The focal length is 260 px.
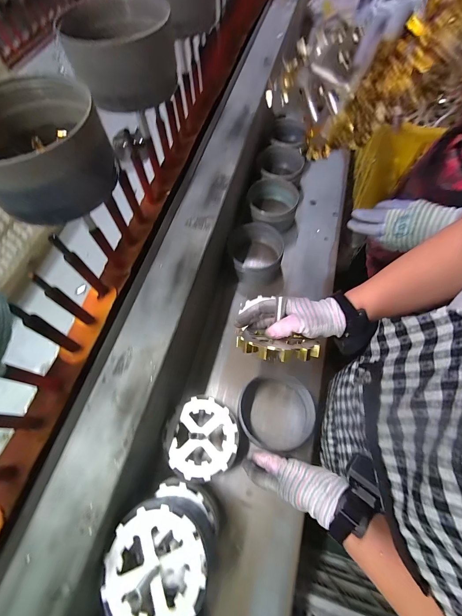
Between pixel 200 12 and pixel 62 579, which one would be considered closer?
pixel 62 579

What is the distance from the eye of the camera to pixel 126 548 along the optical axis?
309mm

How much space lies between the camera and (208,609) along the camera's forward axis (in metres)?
0.379

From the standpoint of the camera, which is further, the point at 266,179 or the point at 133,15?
the point at 266,179

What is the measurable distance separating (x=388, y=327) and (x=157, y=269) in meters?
0.358

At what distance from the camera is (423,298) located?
0.351 meters

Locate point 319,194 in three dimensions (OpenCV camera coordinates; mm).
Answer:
(285, -363, 869)

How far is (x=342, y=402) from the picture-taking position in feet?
1.504

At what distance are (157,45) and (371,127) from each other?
355 mm

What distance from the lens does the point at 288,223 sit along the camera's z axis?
0.724m

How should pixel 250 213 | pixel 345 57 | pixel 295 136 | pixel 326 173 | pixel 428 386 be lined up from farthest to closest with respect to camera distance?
pixel 295 136 > pixel 326 173 > pixel 250 213 > pixel 345 57 > pixel 428 386

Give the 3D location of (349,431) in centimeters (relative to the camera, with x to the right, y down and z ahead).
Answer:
(19.8, 20.8, 43.0)

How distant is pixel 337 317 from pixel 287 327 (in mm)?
76

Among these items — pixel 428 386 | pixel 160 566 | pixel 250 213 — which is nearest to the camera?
pixel 428 386

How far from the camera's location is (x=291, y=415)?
534 mm

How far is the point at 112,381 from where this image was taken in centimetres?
36.7

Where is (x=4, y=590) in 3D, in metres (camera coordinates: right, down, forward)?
(-0.259, 0.323, 0.270)

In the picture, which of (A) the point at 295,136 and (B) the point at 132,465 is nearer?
(B) the point at 132,465

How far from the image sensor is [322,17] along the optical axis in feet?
4.625

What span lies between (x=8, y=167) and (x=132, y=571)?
0.447 meters

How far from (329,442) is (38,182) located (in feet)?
2.048

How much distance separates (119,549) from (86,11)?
69.7cm

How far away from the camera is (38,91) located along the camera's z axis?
269 mm
